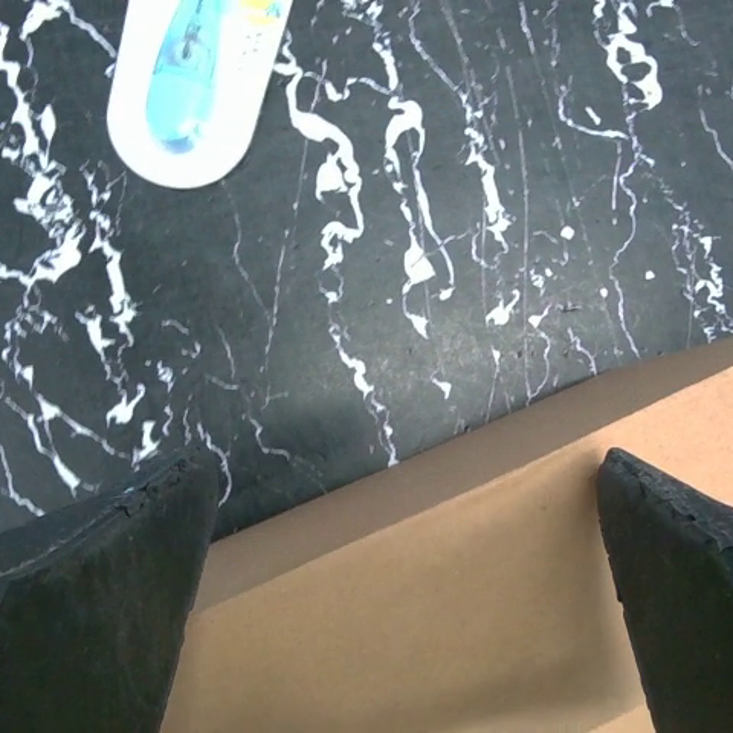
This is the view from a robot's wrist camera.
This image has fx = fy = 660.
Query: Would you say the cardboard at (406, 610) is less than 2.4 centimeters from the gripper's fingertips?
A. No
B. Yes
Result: A. No
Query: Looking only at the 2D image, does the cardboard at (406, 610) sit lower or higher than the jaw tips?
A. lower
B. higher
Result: A. lower
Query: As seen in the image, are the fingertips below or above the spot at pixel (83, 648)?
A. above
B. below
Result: A. above
